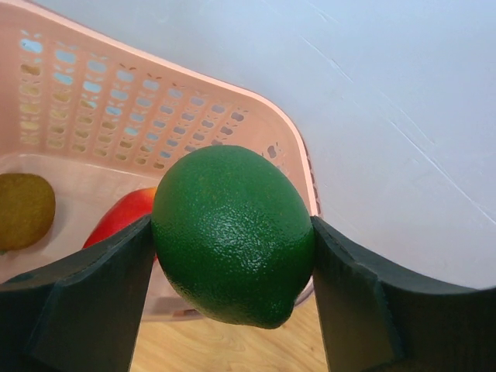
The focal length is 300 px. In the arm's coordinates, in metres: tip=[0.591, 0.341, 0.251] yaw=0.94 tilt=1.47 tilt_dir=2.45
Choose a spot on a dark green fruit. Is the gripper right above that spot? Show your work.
Dark green fruit: at (232, 232)
Where the gripper would land: (232, 223)
Offset right in the picture ~ -0.018 m
Offset up in the picture ~ -0.022 m
Picture right, in the arm's axes = (cos(yaw), sin(yaw)) = (cos(0.94), sin(0.94)) = (0.590, 0.808)
Picture up, in the arm's axes = (-sin(yaw), cos(yaw)) = (-0.808, 0.590)
Move = offset right * picture right + offset up * picture up = -0.018 * (0.590, 0.808) + (-0.022) * (-0.808, 0.590) = (0.007, -0.028) m
New position = tip + move = (0.591, 0.341) + (0.007, -0.028) = (0.598, 0.313) m
Distance to move = sqrt(0.007**2 + (-0.028)**2) = 0.029 m
Lined up (within 0.02 m)? 0.029 >= 0.02, so no
